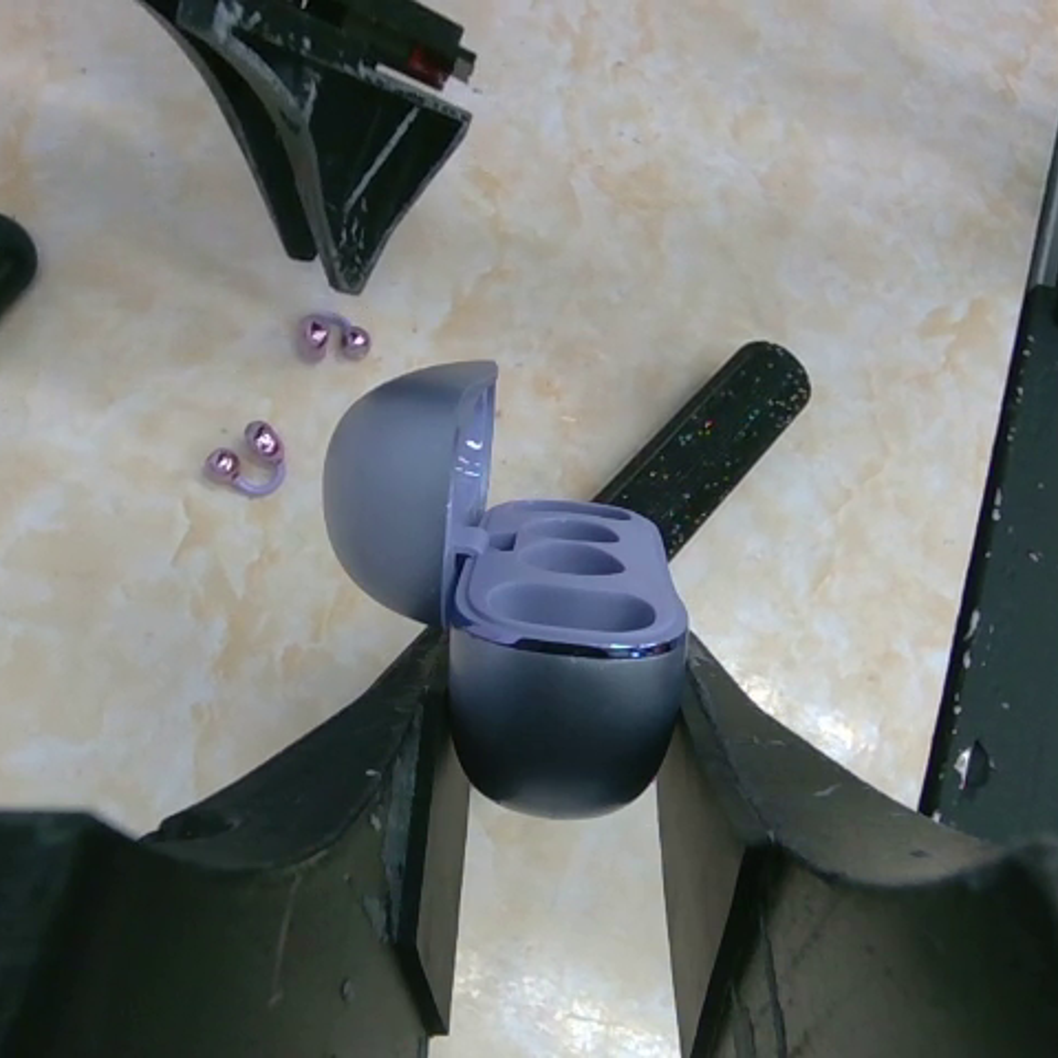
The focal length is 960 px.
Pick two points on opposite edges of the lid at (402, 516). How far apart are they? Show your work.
Physical size ≈ 2.9 cm
Edge pixels: (394, 610), (415, 370)
Apparent size = √((415 - 394)² + (610 - 370)²) = 241 px
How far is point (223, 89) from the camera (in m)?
0.320
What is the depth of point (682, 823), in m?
0.119
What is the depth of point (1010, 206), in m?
0.530
